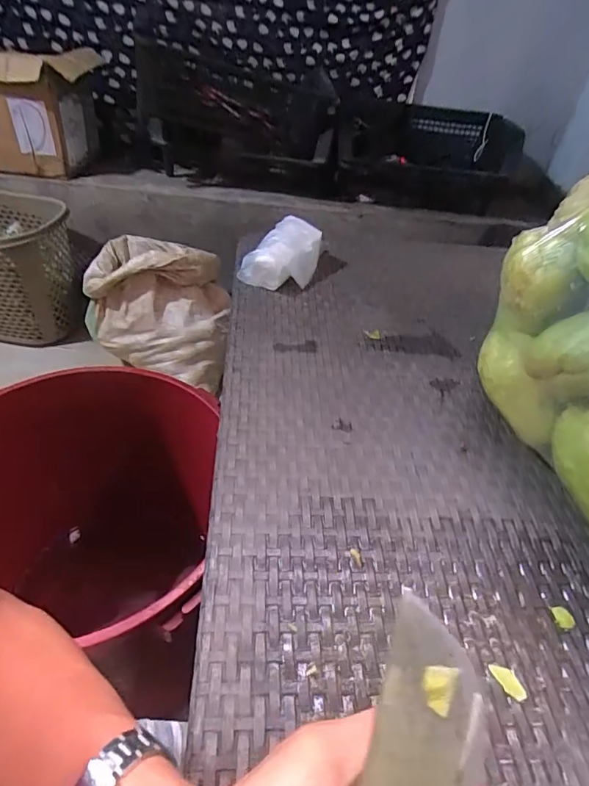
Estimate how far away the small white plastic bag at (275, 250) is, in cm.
71.5
